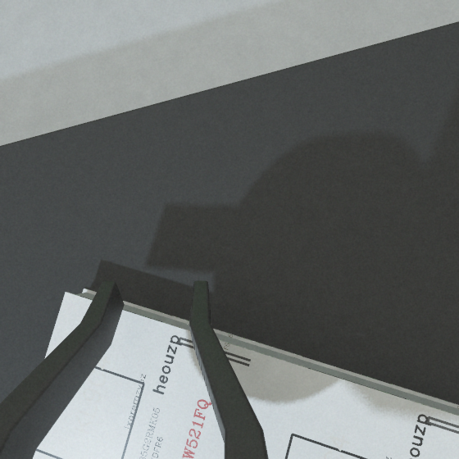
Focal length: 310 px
In this wrist-cam shot, is pixel (107, 224) on the left or the right side of the fingers?
Left.
Which one is less far from the gripper tips: pixel (338, 299) or pixel (457, 163)?
Pixel (338, 299).
What's the approach-axis offset to pixel (107, 224) from the fingertips? (Unit: centimeters)
4.6 cm.
